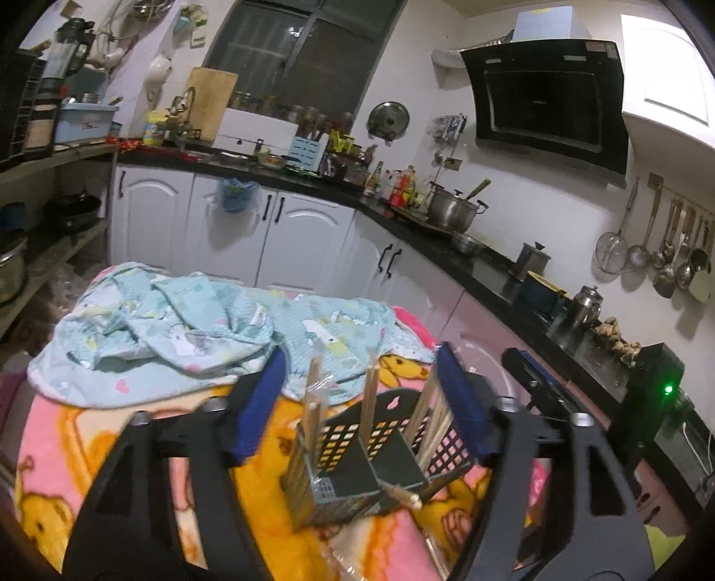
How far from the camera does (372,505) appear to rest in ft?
0.628

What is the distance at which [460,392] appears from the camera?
0.095 meters

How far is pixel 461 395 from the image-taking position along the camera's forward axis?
3.69 inches

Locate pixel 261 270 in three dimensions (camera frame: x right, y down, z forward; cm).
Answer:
(-49.7, -7.2, 136.9)

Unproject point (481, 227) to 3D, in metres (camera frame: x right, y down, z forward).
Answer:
(0.657, -0.301, 1.339)

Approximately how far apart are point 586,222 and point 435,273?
72.5 centimetres

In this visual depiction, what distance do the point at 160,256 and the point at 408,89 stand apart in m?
1.933

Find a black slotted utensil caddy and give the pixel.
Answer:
[357, 452]

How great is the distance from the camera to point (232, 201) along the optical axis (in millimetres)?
1073

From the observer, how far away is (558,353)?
444mm

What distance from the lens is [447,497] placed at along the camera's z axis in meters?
0.278

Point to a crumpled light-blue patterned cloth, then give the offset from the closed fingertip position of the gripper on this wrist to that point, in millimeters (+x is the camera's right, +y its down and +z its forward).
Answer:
(178, 330), offset (-272, 36, 221)

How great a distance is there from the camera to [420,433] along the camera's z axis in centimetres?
27.7

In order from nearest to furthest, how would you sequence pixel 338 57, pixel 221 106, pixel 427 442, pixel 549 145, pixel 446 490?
pixel 427 442
pixel 446 490
pixel 549 145
pixel 221 106
pixel 338 57

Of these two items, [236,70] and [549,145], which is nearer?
[549,145]

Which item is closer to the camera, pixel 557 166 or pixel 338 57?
pixel 557 166

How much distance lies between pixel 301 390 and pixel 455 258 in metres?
0.649

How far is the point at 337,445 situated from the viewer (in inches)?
9.49

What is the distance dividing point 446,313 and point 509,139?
989mm

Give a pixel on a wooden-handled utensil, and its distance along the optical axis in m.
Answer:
(402, 494), 0.135 m
